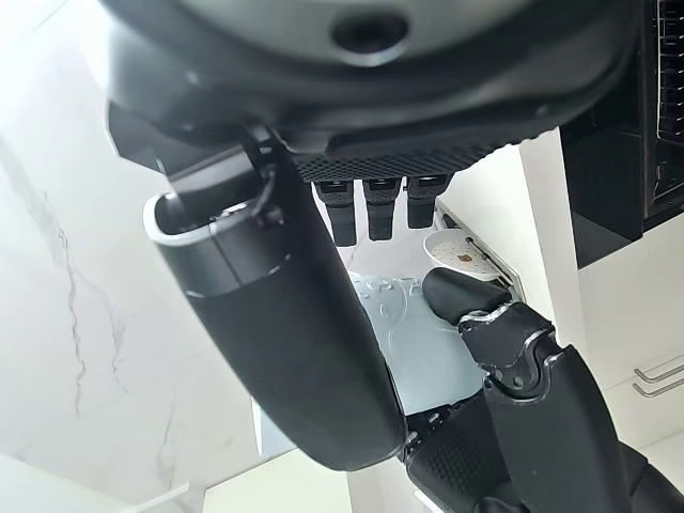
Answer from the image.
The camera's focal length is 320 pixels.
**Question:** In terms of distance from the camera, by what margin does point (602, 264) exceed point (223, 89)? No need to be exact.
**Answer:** From the viewpoint, point (602, 264) is farther than point (223, 89) by approximately 40 cm.

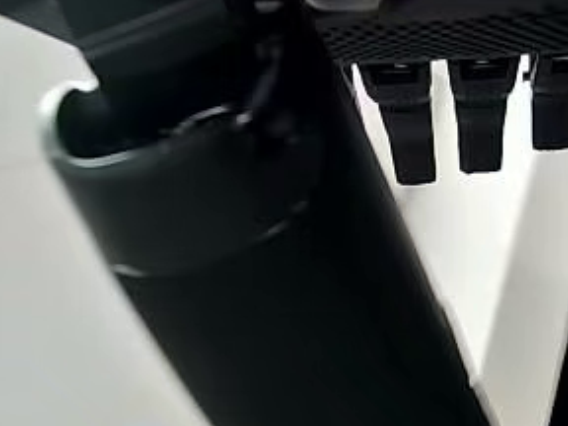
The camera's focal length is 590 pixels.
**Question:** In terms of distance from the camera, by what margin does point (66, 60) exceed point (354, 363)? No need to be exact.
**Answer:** From the viewpoint, point (66, 60) is farther than point (354, 363) by approximately 61 cm.

